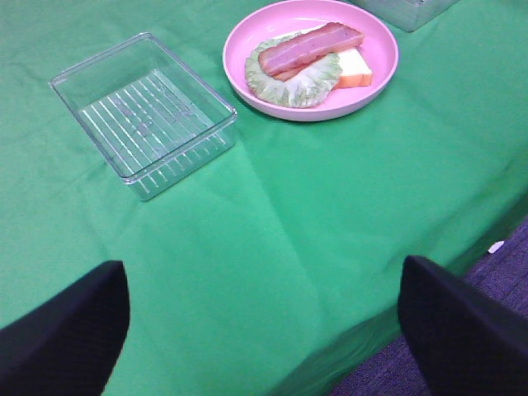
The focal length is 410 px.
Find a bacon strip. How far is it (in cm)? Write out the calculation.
Pixel: (294, 54)
Opposite edges: (262, 69), (357, 29)
Apparent size = sqrt((357 - 262)**2 + (69 - 29)**2) = 103 px
Physical size ~ 13.3 cm
Distance from the camera = focal length * physical size / apparent size = 410 * 13.3 / 103 = 52.9 cm
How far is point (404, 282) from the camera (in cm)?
11.7
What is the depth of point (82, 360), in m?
0.093
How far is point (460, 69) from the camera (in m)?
0.501
